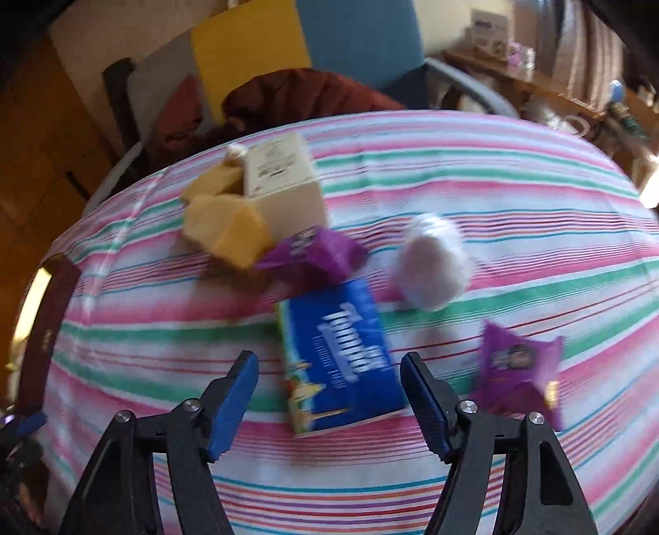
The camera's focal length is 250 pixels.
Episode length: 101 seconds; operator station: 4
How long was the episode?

101 seconds

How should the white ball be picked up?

Gently, with a light squeeze

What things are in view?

Blue packet, purple wrapped items, pale box, yellowish chunks, white ball, striped cloth, chair

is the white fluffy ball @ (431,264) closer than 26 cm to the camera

yes

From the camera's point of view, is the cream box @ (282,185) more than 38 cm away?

no

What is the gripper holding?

The gripper isn't holding anything; its jaws are open.

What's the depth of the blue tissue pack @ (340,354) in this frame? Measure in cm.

~11.9 cm

